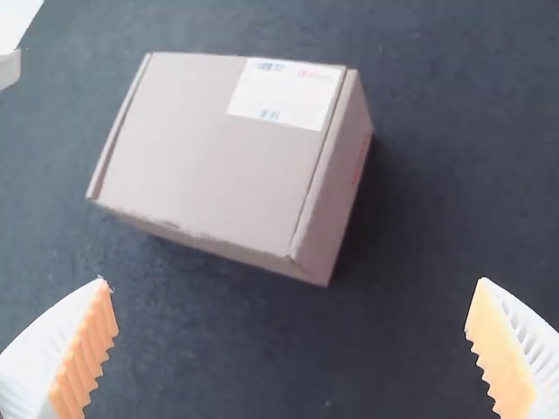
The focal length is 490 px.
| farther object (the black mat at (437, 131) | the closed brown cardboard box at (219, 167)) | The black mat |
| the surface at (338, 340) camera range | 34.2 cm |
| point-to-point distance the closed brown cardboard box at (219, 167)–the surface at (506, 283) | 22.0 cm |
